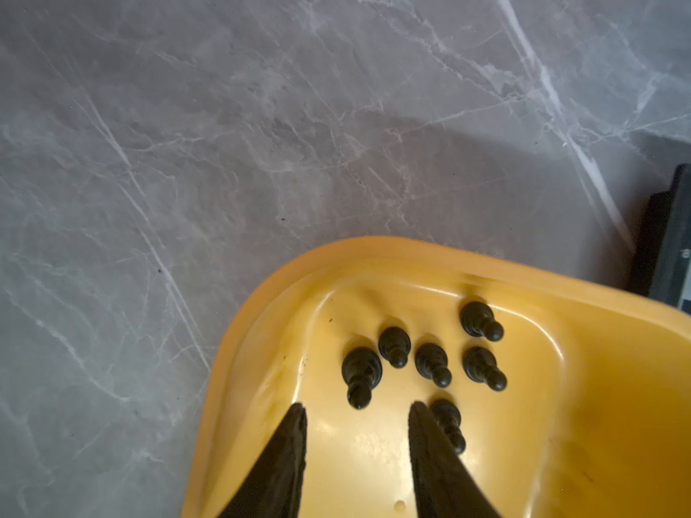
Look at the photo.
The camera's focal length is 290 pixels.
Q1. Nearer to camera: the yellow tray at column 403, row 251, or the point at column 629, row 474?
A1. the yellow tray at column 403, row 251

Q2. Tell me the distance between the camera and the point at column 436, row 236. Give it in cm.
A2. 14.4 cm

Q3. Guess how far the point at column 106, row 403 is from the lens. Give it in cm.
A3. 16.3 cm

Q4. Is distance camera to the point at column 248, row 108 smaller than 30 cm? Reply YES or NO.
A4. YES

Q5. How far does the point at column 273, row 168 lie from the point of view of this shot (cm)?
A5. 14.8 cm

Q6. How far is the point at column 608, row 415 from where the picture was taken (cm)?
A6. 12.1 cm

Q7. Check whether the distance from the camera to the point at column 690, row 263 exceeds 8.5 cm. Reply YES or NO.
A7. YES

